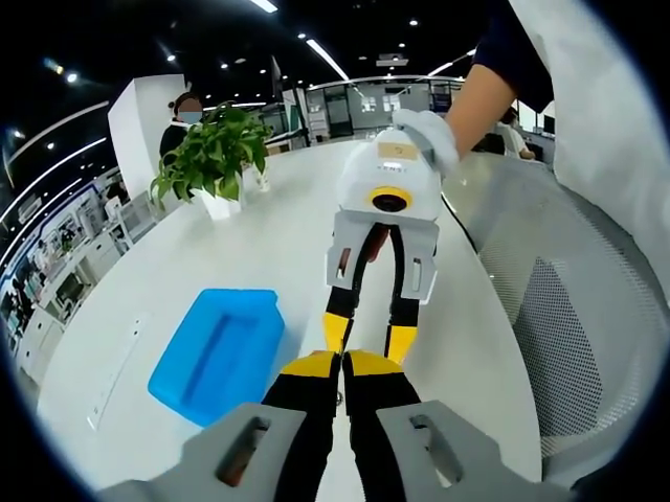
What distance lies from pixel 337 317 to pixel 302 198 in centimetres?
50.8

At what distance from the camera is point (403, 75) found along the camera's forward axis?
422.1 centimetres

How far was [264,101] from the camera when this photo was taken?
4.327m

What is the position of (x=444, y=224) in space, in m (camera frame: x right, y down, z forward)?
(0.202, -0.053, 0.391)

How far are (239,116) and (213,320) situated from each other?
1.794 feet

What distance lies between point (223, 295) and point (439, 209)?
263 mm

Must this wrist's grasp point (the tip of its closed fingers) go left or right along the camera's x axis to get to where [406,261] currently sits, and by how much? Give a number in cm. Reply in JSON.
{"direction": "right", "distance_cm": 5.0}

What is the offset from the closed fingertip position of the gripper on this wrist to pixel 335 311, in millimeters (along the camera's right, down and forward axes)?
(-7, -12, 55)

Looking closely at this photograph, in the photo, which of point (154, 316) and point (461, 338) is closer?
point (461, 338)

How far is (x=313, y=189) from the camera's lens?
0.672 m

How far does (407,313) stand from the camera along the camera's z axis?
16.0 centimetres

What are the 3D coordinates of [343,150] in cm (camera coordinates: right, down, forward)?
(2.6, -60.3, 121.3)

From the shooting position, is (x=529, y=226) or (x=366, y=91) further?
(x=366, y=91)

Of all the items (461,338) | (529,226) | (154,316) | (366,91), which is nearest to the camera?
(461,338)

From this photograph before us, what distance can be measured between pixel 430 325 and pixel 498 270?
0.157 m

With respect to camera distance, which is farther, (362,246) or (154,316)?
(154,316)

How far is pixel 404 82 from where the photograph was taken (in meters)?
4.330

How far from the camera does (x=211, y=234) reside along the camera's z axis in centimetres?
53.7

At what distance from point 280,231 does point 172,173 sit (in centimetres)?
36.7

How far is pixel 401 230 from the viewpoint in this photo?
175 millimetres

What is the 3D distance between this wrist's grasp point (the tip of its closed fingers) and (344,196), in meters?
0.102

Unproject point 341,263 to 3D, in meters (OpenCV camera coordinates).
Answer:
(0.002, 0.009, 0.180)

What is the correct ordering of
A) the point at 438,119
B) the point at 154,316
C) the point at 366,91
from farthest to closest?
the point at 366,91, the point at 154,316, the point at 438,119

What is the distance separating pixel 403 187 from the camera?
124 millimetres

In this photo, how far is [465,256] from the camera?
0.307m

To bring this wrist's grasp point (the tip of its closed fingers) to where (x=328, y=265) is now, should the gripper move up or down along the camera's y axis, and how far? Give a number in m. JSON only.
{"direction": "up", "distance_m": 0.048}

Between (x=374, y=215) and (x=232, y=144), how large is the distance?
1.659 feet
